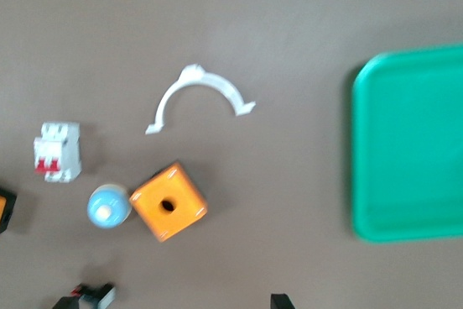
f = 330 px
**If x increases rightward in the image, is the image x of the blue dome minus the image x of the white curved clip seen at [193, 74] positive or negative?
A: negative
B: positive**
A

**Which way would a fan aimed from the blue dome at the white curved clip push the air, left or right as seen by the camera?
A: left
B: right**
B

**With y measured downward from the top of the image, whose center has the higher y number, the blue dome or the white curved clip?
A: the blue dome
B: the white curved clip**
A

